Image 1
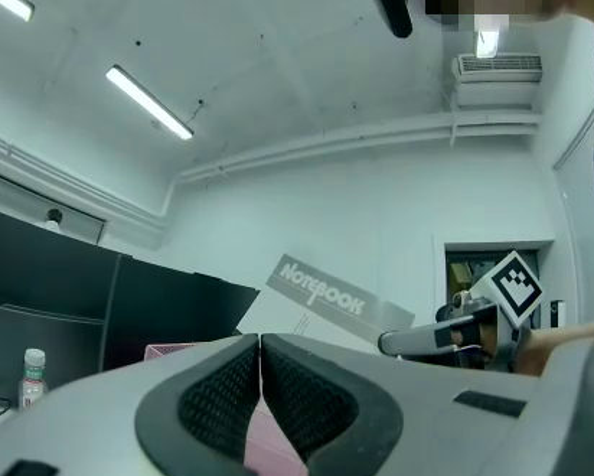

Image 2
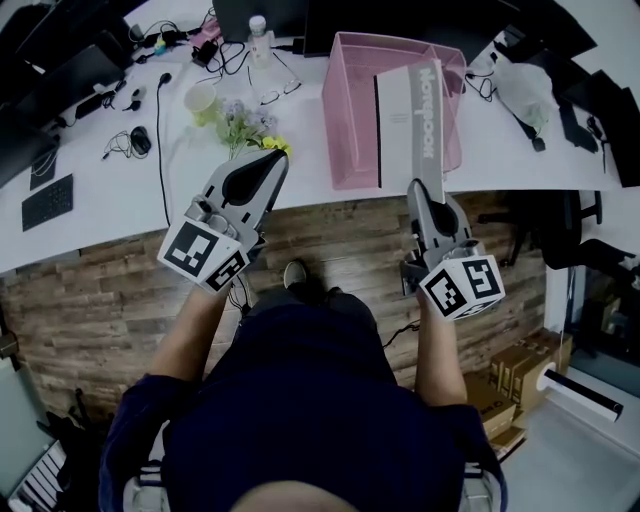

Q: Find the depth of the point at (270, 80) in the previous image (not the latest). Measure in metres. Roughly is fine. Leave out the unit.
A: 2.1
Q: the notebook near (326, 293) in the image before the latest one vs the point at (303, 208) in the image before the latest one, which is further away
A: point at (303, 208) in the image before the latest one
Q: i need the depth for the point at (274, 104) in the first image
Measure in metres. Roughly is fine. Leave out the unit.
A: 2.5
